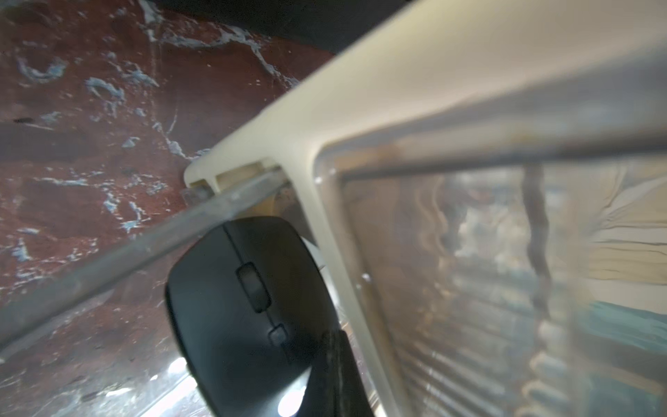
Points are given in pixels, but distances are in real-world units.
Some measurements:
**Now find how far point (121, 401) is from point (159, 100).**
about 7.4 inches

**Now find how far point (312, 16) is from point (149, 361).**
about 10.2 inches

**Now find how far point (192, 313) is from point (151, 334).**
about 4.7 inches

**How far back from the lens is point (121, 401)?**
about 5.9 inches

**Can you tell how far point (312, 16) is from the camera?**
about 7.0 inches

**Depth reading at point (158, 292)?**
about 6.4 inches

